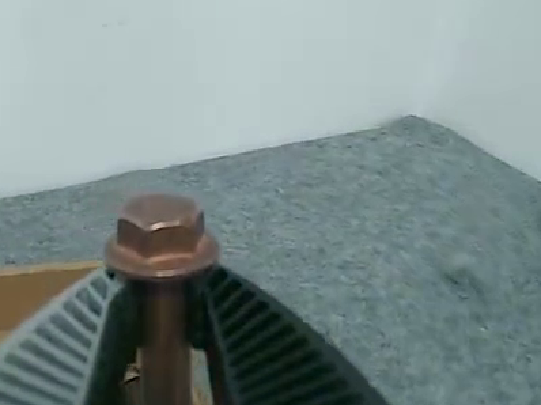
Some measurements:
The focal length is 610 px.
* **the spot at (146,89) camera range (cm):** 49.7
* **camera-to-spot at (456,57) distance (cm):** 70.9
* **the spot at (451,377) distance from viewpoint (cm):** 40.4
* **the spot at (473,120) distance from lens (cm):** 72.1
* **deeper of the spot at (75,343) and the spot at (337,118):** spot at (337,118)
